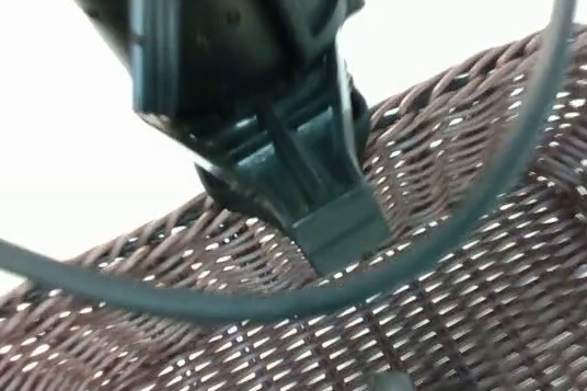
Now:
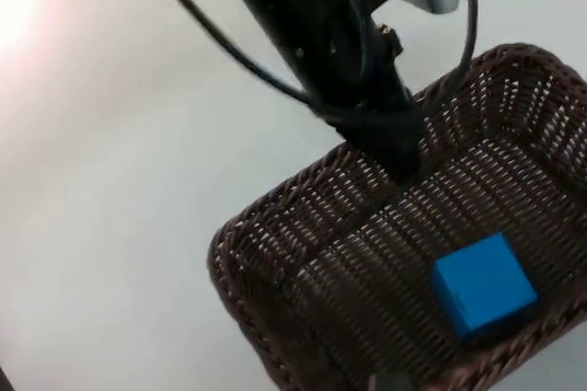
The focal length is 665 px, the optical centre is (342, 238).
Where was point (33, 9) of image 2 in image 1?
out of view
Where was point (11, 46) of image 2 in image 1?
out of view
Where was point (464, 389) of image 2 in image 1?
out of view
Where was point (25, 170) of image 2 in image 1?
out of view
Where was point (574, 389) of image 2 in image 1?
out of view
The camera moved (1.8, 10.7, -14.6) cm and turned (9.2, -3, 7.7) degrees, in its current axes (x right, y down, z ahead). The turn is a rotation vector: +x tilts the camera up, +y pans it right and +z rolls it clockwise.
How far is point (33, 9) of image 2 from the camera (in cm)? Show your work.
In image 1: out of view, so can't triangulate
Depth ≈ 73.7 cm
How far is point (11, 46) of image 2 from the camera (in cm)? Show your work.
In image 1: out of view, so can't triangulate
Depth ≈ 71.1 cm
